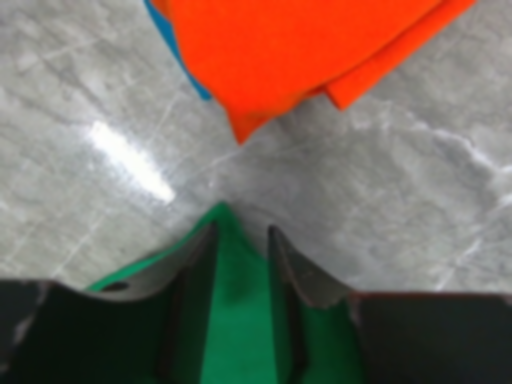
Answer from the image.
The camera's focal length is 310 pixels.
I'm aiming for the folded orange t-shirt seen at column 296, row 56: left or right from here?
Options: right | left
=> right
